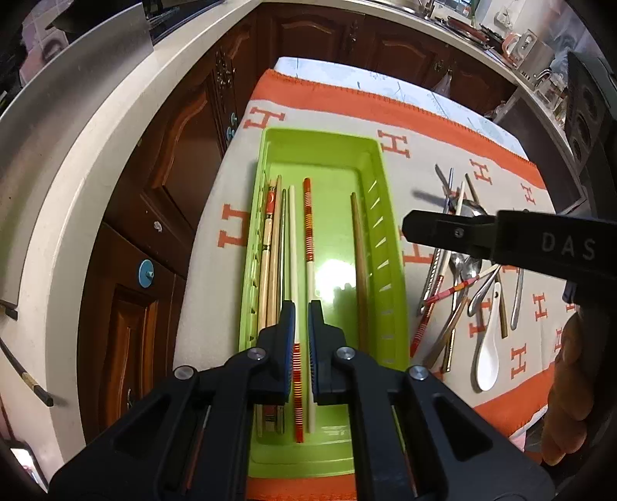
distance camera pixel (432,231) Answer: 110 millimetres.
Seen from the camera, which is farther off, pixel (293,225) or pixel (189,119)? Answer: Pixel (189,119).
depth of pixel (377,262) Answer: 202 millimetres.
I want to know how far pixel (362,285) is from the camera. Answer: 205 millimetres.
